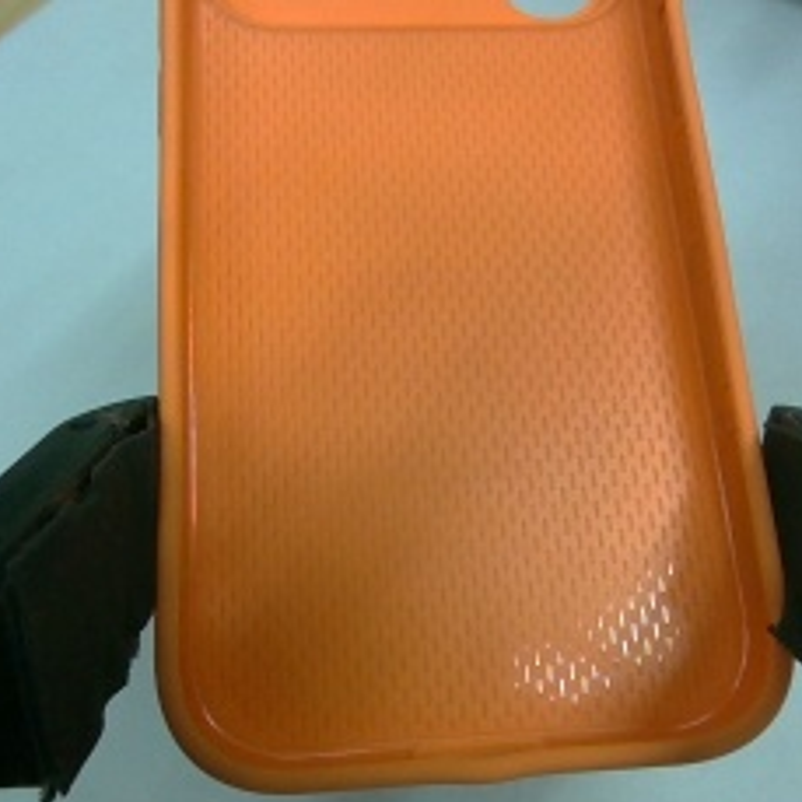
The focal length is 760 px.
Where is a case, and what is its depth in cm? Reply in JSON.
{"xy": [453, 351], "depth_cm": 9.8}
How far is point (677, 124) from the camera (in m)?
0.100
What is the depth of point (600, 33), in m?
0.107
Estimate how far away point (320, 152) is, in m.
0.104
